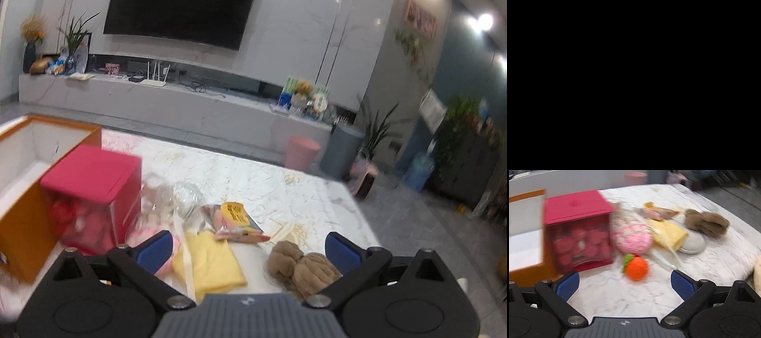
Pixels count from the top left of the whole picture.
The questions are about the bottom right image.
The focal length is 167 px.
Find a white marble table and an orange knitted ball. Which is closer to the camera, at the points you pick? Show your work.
White marble table: pixel (712, 253), depth ≈ 35.6 cm
Orange knitted ball: pixel (636, 268), depth ≈ 28.5 cm
Compare the depths: 28.5 < 35.6
Answer: orange knitted ball
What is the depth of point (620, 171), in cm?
183.4
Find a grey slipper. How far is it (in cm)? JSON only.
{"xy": [693, 243], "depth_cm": 36.2}
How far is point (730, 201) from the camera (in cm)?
187.0
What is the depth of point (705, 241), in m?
0.383
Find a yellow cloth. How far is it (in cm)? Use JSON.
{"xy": [669, 233], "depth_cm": 36.4}
